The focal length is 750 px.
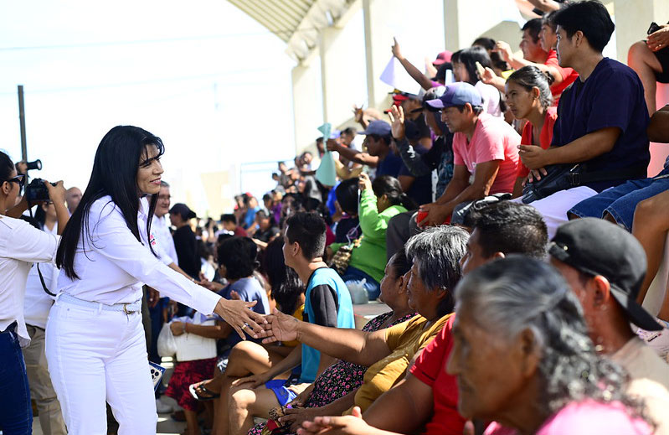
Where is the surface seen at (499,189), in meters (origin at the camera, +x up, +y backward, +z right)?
(0.20, -5.28, 1.16)

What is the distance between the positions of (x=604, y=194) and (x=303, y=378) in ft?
6.62

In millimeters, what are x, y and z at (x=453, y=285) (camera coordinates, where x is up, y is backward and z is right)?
(-276, -3068, 484)

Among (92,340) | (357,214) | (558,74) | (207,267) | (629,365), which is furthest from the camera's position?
(207,267)

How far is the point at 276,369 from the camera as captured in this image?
4.58 metres

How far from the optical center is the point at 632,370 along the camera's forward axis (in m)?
1.81

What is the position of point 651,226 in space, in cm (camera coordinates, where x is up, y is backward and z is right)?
(-4, -306, 129)

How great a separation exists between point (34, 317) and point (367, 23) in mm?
9582

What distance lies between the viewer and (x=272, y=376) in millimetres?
4570

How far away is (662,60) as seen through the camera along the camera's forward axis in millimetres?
4250

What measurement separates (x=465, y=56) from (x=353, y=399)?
147 inches

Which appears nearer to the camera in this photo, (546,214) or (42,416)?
(546,214)

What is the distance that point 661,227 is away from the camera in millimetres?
3051

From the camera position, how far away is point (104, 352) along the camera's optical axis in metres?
3.47

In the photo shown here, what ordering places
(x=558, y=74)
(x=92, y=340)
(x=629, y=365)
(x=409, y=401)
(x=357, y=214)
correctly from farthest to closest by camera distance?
(x=357, y=214), (x=558, y=74), (x=92, y=340), (x=409, y=401), (x=629, y=365)

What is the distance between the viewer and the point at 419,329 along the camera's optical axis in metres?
3.27

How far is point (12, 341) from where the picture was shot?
3996mm

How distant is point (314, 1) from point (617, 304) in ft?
59.5

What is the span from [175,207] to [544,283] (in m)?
8.56

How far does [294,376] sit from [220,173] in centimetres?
2156

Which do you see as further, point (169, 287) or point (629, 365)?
point (169, 287)

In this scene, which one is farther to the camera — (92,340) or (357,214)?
(357,214)

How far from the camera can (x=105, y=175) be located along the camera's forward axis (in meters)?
3.59
